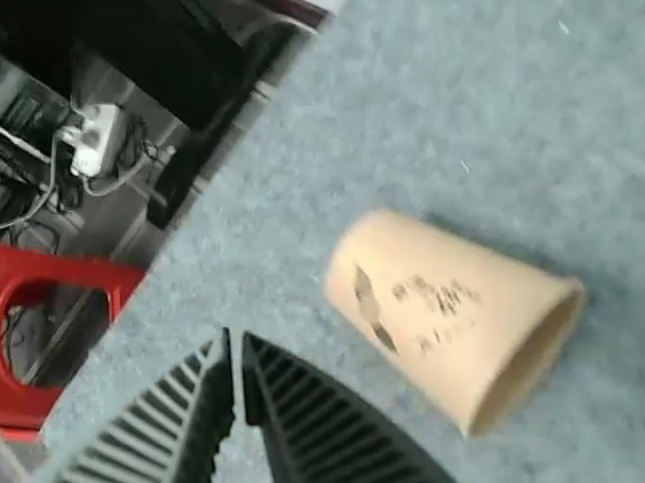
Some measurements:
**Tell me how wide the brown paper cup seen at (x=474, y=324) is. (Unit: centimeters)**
about 6.1 cm

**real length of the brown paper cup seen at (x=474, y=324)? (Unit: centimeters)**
about 10.3 cm

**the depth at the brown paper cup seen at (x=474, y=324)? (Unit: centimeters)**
about 22.1 cm

